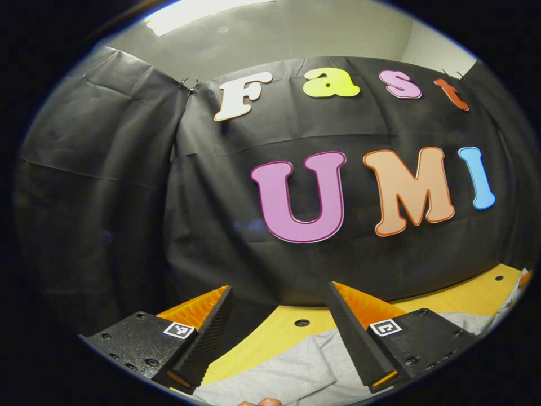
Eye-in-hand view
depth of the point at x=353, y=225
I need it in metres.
0.517 m
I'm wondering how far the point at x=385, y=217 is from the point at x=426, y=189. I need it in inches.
7.9 in
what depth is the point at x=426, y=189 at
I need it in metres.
0.437 m
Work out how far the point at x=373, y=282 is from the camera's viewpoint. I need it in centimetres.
48.6 cm
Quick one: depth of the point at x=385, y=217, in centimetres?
48.5 cm
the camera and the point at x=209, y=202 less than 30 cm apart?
Nope
